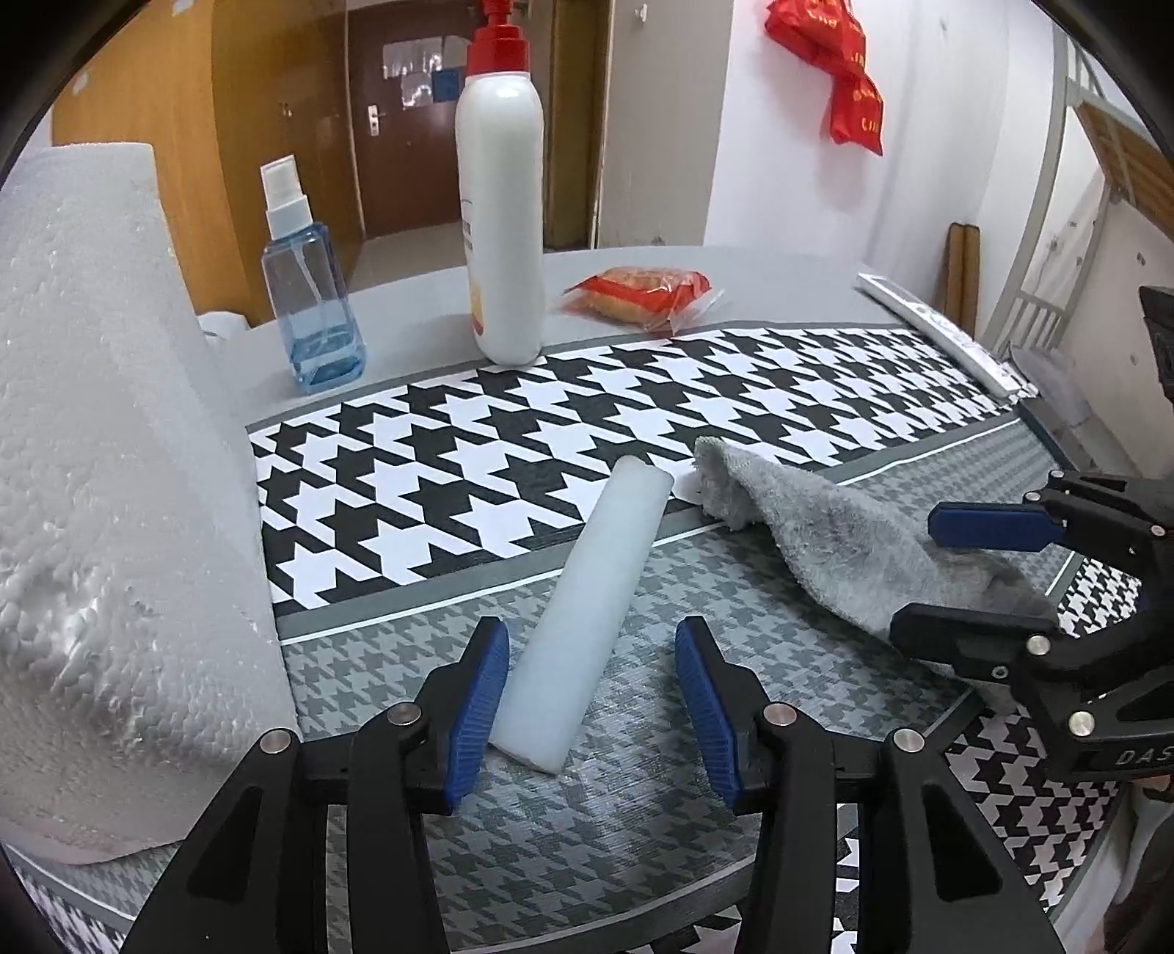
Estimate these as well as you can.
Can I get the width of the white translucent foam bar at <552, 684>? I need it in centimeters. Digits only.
2.1
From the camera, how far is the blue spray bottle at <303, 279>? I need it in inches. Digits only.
6.5
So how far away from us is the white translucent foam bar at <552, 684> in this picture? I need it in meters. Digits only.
0.113
